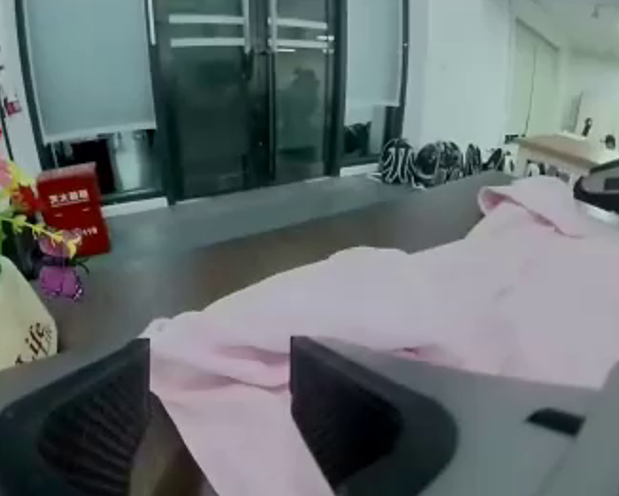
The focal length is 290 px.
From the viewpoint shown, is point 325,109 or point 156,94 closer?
point 156,94

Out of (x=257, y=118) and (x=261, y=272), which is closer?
(x=261, y=272)

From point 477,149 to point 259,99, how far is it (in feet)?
7.781

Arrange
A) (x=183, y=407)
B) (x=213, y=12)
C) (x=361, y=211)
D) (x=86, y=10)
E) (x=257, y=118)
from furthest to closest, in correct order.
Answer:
1. (x=257, y=118)
2. (x=213, y=12)
3. (x=86, y=10)
4. (x=361, y=211)
5. (x=183, y=407)

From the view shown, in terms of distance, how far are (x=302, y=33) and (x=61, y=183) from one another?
2179 mm

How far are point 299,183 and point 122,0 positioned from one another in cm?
213.1

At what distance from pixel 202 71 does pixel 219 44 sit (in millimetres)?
248

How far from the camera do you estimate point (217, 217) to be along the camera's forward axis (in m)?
2.019

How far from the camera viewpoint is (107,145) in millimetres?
1677

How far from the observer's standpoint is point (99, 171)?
1742mm

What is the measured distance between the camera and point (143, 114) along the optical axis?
1.696 meters

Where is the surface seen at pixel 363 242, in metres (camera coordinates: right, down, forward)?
(0.063, -0.006, 0.346)

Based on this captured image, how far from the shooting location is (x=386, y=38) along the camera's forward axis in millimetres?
2560

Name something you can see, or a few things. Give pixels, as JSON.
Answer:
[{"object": "pink garment", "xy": [464, 297]}]

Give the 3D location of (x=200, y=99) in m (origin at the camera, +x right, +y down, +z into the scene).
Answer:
(-0.775, -1.111, 1.844)

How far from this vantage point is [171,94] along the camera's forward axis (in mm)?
1702

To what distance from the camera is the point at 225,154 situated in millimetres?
2185

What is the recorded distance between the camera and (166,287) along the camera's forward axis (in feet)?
0.791
